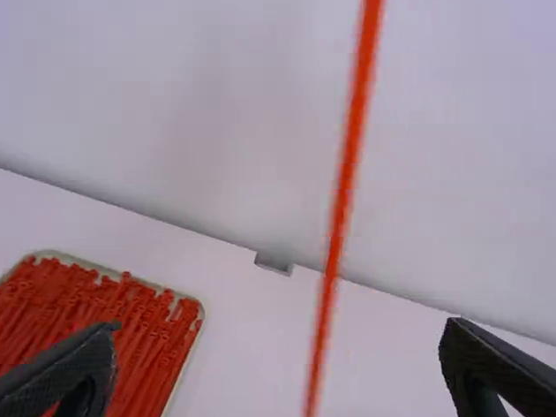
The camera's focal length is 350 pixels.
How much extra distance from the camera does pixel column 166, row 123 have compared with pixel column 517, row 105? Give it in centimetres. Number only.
10.0
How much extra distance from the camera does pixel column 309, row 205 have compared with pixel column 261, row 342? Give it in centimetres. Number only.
8.0
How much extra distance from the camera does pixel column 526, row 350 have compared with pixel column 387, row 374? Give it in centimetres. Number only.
10.0
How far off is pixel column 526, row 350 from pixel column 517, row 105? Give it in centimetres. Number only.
42.4
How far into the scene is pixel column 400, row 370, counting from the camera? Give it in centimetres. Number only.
49.1
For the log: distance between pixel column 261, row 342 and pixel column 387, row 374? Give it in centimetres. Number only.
18.4
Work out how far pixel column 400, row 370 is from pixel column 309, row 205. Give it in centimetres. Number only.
27.6
